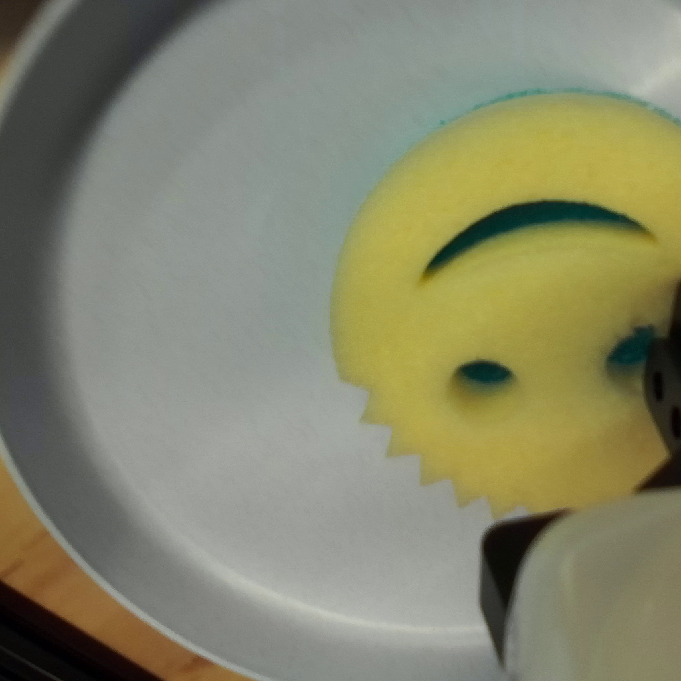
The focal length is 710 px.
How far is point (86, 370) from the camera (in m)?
0.21
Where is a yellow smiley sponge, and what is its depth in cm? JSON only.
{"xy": [540, 320], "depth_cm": 15.2}
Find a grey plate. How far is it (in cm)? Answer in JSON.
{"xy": [197, 289], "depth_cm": 19.6}
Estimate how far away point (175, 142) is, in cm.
17.7
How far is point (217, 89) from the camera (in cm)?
17.1
